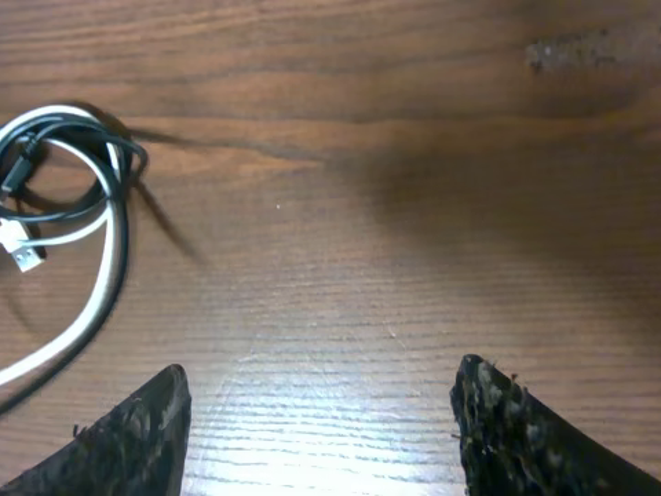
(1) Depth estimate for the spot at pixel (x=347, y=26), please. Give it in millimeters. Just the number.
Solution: 222
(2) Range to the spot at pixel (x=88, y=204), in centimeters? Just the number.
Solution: 23.0
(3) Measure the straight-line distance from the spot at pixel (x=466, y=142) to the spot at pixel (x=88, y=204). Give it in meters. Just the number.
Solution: 0.194
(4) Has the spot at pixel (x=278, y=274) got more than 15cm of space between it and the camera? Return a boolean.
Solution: true
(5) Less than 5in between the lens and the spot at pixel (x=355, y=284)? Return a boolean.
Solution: false
